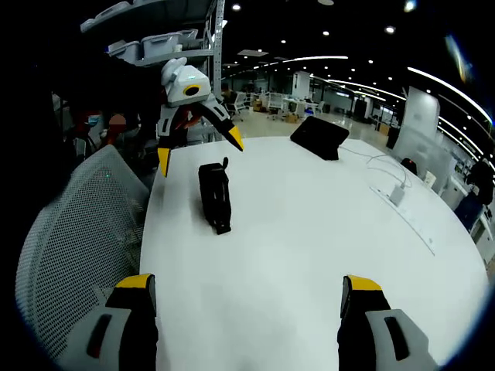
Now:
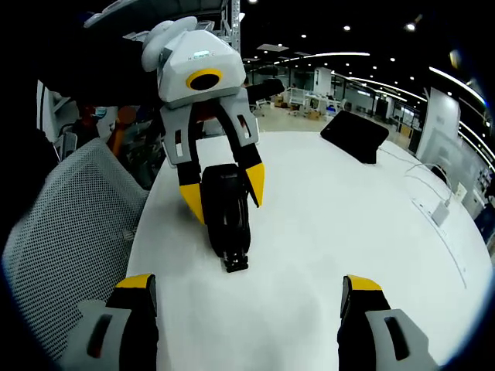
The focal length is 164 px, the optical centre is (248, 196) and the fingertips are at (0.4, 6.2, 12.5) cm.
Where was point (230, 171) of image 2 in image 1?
[217, 167]
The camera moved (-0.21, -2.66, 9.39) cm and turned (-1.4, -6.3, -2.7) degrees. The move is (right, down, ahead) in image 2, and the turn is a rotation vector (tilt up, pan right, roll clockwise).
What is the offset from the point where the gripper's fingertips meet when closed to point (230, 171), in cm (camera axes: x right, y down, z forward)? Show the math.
In image 1: (217, 167)
Lens distortion: small
With the camera's turn undone = (217, 167) rotated by (1.4, 6.3, 2.7) degrees = (237, 162)
Shift in y = 162 - 171 = -9 px, too small to triangulate
Depth by eye ≈ 15.4 cm
Right of the camera = (x - centre x) × depth / focal length = (230 - 248) × 15.4 / 164 = -1.7 cm
Down from the camera = (y - centre y) × depth / focal length = (171 - 196) × 15.4 / 164 = -2.3 cm
Offset = (right, down, depth) - fingertips = (-1.7, -2.3, 15.4) - (0.4, 6.2, 12.5) = (-2.1, -8.5, 2.9) cm
Between the fingers? no
